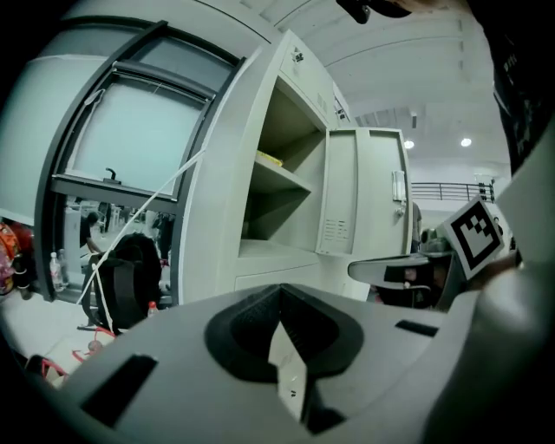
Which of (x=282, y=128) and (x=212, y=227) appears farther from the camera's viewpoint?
(x=282, y=128)

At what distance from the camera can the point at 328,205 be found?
374 mm

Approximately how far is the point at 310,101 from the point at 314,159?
0.637ft

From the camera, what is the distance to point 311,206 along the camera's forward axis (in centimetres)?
41.3

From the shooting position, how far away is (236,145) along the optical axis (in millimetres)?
193

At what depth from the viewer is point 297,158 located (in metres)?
0.49

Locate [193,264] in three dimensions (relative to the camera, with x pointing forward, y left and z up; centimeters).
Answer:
(28.8, 21.1, -11.0)

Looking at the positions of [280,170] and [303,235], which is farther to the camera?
[303,235]

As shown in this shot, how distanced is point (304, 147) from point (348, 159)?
7.56 inches

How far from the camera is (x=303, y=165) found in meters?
0.47

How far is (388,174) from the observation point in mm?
303

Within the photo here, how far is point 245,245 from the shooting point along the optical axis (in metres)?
0.32

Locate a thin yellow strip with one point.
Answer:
[270,159]

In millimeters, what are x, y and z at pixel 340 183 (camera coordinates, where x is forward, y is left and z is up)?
(362, -187, 114)

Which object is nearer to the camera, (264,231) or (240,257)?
(240,257)

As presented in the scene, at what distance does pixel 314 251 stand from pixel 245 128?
1.140 ft

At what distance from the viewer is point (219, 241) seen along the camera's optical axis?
173 millimetres

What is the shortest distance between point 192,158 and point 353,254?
26.32 inches
